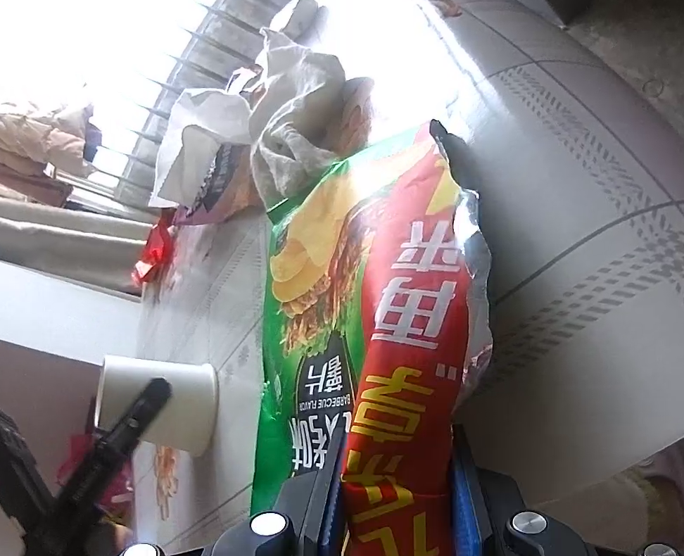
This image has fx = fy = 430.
Q1. How far off is the surface at x=507, y=74 from whoever took this picture?
A1. Approx. 0.170 metres.

Q2. Which has the larger distance to the camera, the surface at x=120, y=295 or the surface at x=450, y=186?
A2. The surface at x=120, y=295.

Q3. does the camera sit more than 0.2 metres from the surface at x=516, y=244
A3. No.

Q4. Measure how far the surface at x=120, y=295 and the surface at x=583, y=403 are from each other.
A4. Approx. 1.580 metres.

